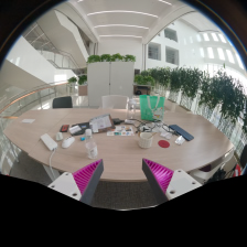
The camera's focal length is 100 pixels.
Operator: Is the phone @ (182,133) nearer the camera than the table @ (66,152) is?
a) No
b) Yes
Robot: a) No
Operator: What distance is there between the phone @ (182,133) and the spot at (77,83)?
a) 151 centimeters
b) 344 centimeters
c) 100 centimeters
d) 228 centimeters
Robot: b) 344 centimeters
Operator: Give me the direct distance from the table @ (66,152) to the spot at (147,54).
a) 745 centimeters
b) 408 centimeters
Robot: a) 745 centimeters
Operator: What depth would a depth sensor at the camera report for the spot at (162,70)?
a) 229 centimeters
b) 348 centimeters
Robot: b) 348 centimeters
